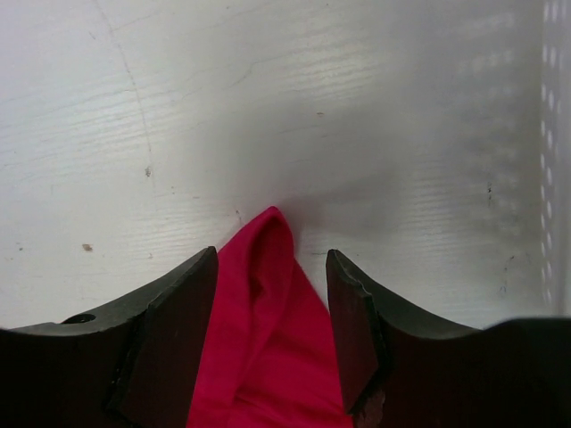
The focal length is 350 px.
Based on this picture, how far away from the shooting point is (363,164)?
0.480 feet

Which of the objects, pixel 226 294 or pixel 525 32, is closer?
pixel 525 32

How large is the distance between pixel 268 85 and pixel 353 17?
4.1 centimetres

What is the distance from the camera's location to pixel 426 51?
0.406 feet

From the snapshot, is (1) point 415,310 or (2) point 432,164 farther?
(2) point 432,164

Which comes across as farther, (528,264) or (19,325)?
(19,325)

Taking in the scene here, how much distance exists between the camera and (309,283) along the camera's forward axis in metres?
0.178

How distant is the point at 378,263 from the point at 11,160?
20.8cm

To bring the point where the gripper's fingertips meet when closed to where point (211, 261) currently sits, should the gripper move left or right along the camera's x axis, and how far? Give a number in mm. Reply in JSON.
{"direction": "left", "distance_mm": 23}

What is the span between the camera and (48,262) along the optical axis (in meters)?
0.224

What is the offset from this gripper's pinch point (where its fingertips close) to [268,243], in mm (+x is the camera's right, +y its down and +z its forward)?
(-2, -5, 19)

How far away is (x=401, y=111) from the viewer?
134 mm

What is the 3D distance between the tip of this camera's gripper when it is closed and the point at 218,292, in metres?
0.053

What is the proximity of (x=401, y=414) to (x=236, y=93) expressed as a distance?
0.425ft

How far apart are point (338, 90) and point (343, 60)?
0.44 inches

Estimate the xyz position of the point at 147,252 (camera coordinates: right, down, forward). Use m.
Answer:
(-0.079, 0.019, 0.198)

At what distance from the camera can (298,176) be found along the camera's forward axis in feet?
0.512

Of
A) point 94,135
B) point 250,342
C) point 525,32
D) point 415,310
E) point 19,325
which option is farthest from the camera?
point 19,325

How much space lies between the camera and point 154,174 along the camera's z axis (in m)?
0.175

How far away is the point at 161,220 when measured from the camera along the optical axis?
0.611ft

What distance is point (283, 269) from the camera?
172 millimetres

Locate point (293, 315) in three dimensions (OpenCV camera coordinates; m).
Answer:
(0.004, 0.051, 0.186)

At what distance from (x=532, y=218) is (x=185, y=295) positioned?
13.5cm

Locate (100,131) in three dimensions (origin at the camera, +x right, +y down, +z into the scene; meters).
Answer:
(-0.092, -0.044, 0.172)

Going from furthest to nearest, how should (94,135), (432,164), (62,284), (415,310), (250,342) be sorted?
(62,284), (250,342), (94,135), (432,164), (415,310)

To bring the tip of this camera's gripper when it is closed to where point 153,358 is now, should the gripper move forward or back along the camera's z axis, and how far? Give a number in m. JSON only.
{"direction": "back", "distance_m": 0.070}

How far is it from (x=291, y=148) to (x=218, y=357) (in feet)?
0.437
